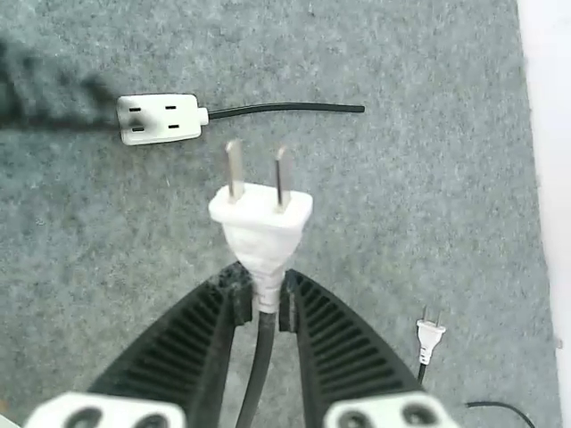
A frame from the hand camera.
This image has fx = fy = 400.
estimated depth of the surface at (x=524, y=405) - 0.445 metres
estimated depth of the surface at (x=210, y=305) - 0.108 metres
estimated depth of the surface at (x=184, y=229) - 0.287 metres
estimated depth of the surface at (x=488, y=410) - 0.424 metres
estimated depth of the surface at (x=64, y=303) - 0.263 metres
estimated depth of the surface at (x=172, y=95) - 0.259 metres
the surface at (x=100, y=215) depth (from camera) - 0.266 metres
